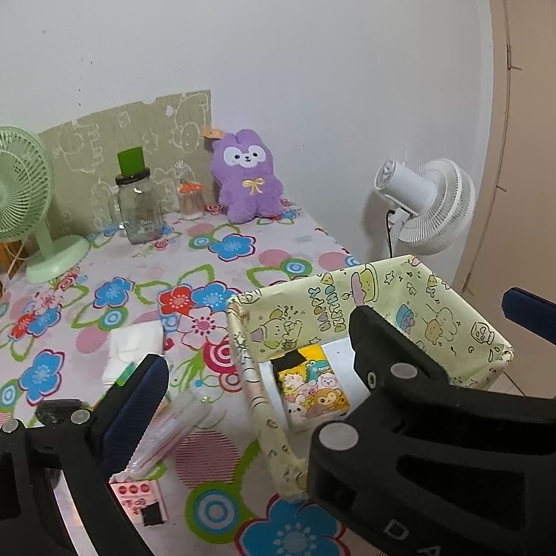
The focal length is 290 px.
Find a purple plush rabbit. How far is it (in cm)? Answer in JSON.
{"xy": [252, 190], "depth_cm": 55.0}
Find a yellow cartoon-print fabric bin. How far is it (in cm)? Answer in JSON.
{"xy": [275, 320], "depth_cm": 24.9}
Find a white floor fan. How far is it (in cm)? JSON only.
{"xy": [432, 199], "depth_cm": 65.6}
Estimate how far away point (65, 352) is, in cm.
29.4
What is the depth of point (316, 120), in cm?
64.9
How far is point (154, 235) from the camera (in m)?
0.526
